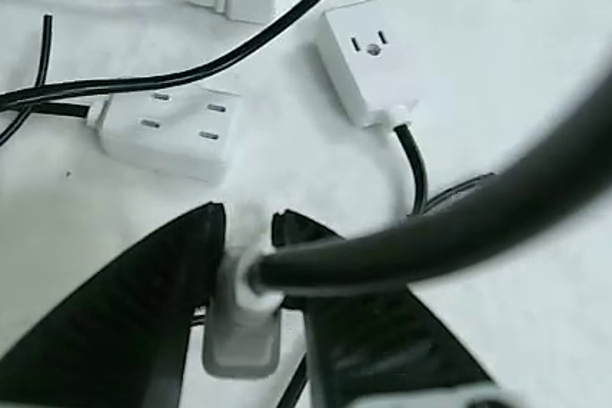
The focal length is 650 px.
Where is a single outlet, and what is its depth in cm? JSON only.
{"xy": [369, 57], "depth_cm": 25.8}
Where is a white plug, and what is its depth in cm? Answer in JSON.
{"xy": [242, 332], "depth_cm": 12.0}
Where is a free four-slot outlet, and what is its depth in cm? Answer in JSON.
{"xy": [168, 132], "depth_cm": 23.3}
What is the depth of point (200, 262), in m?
0.12
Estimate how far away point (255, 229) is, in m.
0.24
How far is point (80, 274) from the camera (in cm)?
22.6
